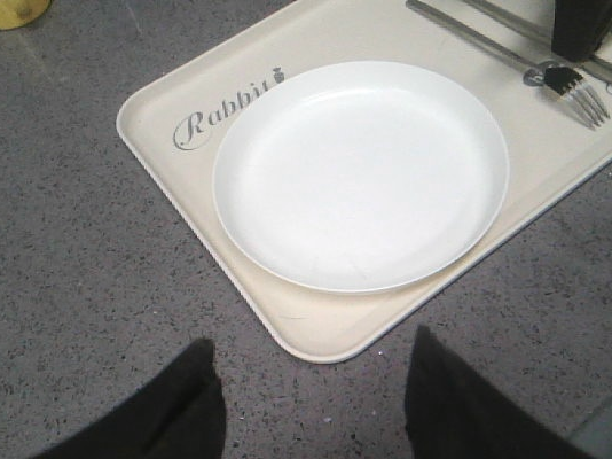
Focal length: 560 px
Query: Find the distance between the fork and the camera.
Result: 37.8 cm
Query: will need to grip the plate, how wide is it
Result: 18.1 cm
